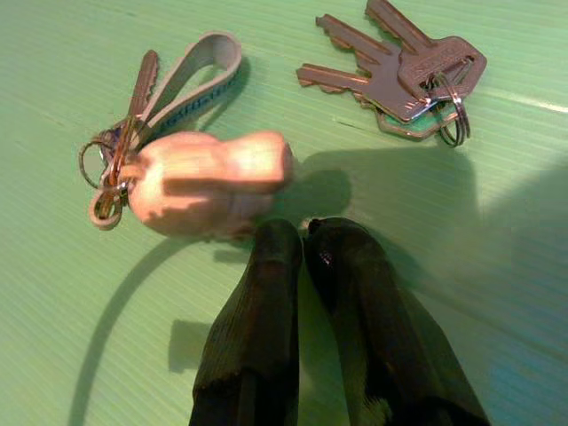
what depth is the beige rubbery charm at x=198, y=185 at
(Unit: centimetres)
9.2 cm

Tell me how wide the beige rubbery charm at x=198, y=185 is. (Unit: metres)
0.039 m

